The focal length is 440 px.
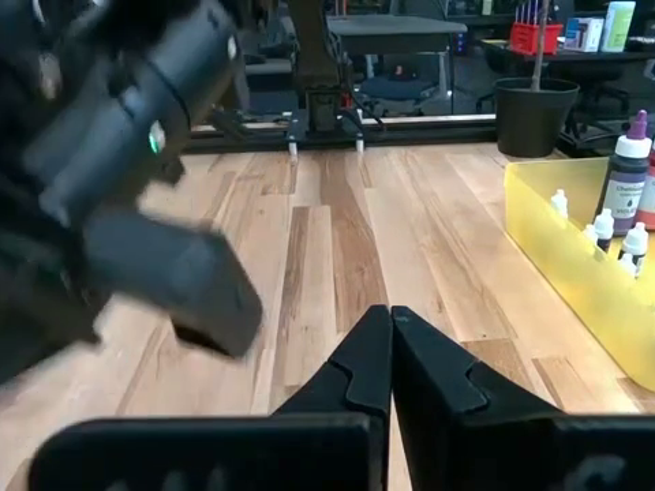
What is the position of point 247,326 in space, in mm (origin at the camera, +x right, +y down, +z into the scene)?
(-27, 28, 152)

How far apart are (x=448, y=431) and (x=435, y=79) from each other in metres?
3.544

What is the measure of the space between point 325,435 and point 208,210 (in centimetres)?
53.5

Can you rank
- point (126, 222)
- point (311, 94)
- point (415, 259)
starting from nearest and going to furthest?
point (126, 222)
point (415, 259)
point (311, 94)

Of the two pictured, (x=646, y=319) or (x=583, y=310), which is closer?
(x=646, y=319)

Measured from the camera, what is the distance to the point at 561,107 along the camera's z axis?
2.064 ft

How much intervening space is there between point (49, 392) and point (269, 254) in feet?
0.696

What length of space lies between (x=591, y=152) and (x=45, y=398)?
28.16 inches

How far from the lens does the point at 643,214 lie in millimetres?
430

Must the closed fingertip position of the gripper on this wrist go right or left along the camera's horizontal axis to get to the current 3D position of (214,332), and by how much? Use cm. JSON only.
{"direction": "left", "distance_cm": 4.9}

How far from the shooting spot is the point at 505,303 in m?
0.352

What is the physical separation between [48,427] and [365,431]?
0.311 m

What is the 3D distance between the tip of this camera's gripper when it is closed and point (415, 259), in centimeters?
31.9

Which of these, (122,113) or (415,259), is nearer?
(122,113)

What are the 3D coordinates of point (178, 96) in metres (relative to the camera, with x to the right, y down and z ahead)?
(-0.060, -0.061, 0.182)

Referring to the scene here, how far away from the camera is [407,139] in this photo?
74.6cm

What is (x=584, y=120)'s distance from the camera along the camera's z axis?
10.300 ft

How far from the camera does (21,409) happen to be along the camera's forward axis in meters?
0.287

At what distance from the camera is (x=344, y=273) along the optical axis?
407mm

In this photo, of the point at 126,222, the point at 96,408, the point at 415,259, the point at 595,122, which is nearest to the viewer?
the point at 126,222

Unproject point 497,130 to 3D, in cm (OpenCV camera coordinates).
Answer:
(27.6, -18.7, 70.1)

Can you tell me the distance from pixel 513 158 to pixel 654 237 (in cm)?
27.0

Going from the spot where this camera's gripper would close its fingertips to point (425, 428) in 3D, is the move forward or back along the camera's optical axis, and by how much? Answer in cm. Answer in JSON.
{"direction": "back", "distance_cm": 3.7}

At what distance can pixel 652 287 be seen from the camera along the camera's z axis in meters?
0.353

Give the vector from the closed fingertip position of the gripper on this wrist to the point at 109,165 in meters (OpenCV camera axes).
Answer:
(-0.090, -0.046, 0.045)

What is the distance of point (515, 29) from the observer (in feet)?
7.754

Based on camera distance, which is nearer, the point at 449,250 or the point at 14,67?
the point at 14,67
